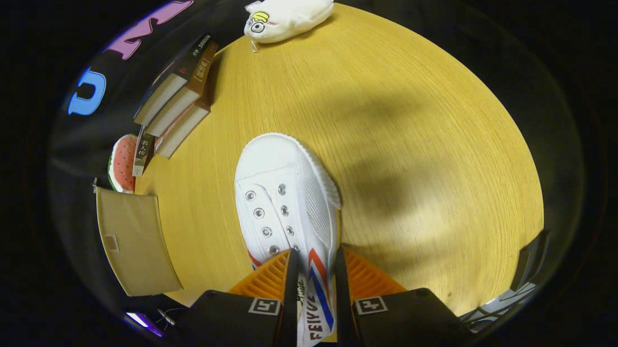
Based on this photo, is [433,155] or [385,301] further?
[433,155]

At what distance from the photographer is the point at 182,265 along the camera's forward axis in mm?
265

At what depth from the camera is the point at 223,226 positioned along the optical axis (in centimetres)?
22.1

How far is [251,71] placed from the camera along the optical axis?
278mm

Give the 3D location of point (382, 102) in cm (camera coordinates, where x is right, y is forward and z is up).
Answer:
(7.3, 16.2, 8.4)

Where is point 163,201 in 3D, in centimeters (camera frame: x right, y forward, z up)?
(-34.2, 32.3, -6.9)

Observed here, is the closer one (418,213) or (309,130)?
(418,213)

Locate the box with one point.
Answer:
(135, 242)

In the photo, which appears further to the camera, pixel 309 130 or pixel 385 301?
pixel 309 130

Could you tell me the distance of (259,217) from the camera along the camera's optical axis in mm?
152

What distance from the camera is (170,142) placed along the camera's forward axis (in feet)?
0.994

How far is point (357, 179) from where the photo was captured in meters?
0.160

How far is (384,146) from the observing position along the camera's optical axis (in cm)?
15.4

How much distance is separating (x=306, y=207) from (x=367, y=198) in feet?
0.186

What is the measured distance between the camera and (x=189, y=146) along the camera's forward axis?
0.301 m

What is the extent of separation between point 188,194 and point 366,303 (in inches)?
12.79
